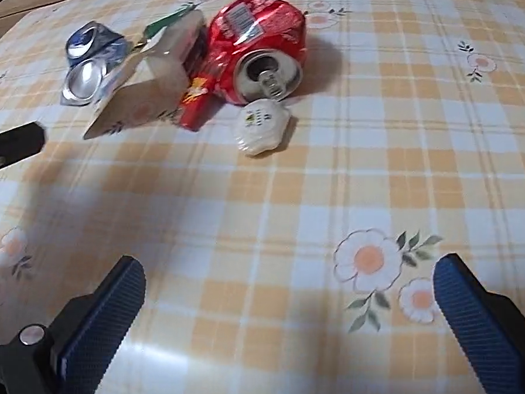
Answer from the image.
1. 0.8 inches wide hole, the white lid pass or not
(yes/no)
no
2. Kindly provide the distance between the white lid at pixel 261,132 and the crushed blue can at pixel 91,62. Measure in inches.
8.4 inches
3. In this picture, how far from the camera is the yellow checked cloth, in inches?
9.5 inches
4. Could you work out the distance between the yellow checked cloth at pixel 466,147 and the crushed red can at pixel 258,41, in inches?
6.7 inches
